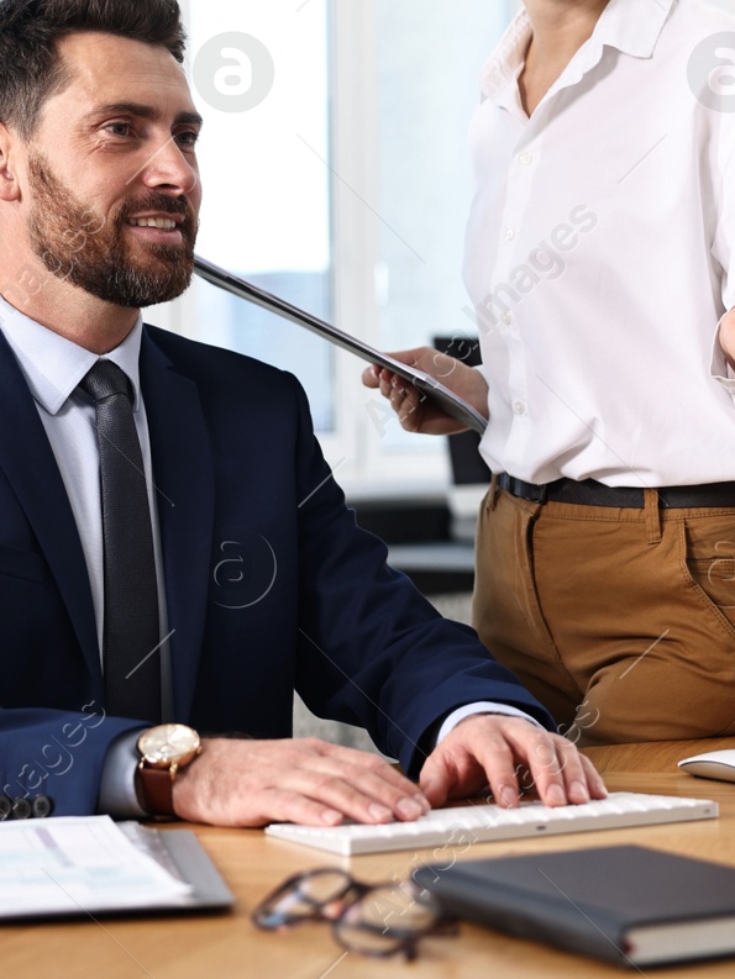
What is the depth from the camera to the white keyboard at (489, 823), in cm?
115.3
